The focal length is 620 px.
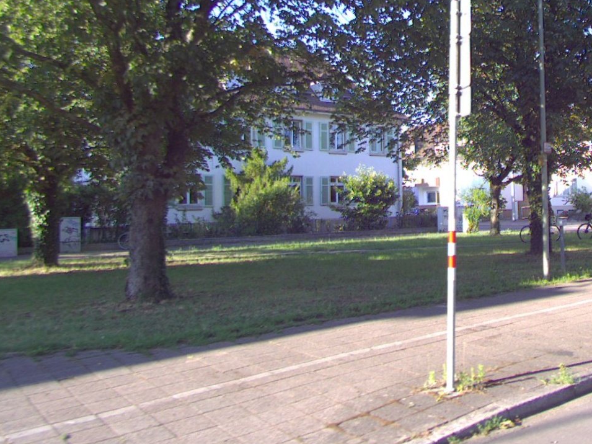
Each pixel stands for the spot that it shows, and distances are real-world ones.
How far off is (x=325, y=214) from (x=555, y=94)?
25285 mm

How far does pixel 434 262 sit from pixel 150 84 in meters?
8.79

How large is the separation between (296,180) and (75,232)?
13.9 m

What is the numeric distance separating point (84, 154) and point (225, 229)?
20.4m

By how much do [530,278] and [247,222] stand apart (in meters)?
23.6

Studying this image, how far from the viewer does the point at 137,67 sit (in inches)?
416

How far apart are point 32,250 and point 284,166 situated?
19600 mm

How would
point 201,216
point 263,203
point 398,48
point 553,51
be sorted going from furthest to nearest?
point 201,216
point 263,203
point 553,51
point 398,48

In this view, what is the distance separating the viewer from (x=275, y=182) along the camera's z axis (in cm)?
3279

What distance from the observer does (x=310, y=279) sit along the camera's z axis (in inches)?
514

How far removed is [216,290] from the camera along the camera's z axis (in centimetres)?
1160

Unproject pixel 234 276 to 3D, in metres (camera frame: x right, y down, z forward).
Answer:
(-1.29, 1.14, 14.01)

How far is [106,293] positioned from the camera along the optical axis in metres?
12.3

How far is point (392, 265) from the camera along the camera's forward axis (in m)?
15.1

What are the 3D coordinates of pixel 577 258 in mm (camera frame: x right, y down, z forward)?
(6777, 892, 14084)

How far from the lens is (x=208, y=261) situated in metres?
19.4

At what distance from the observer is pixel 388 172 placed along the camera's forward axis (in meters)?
41.5

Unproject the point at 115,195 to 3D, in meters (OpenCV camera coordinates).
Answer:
(-2.74, -0.42, 10.22)

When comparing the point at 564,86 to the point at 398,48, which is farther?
the point at 564,86

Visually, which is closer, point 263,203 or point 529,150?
point 529,150

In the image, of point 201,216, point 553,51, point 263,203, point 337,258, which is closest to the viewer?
point 553,51

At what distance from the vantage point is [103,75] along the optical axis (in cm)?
1002

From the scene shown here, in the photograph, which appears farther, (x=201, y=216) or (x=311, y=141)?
(x=311, y=141)
